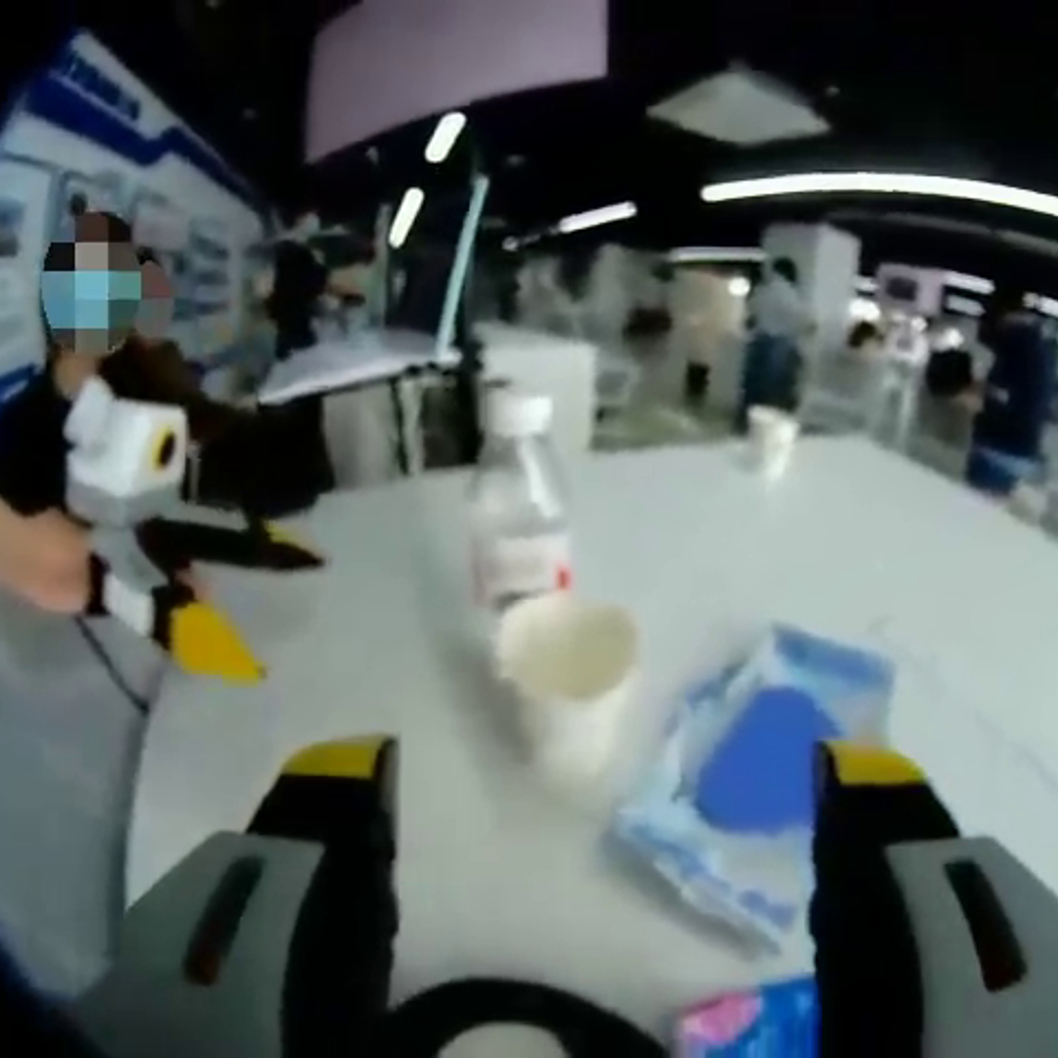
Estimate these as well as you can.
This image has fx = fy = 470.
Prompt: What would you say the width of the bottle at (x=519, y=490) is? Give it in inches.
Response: ~1.9 inches

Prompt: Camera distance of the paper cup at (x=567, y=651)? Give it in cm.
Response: ~24.7 centimeters

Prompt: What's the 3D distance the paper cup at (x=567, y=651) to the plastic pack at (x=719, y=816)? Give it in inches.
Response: ~4.7 inches

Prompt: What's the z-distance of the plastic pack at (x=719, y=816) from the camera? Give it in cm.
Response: ~20.0 centimeters

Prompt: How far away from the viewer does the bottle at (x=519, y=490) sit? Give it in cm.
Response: ~22.4 centimeters

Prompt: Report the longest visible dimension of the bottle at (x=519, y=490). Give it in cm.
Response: ~10.6 centimeters

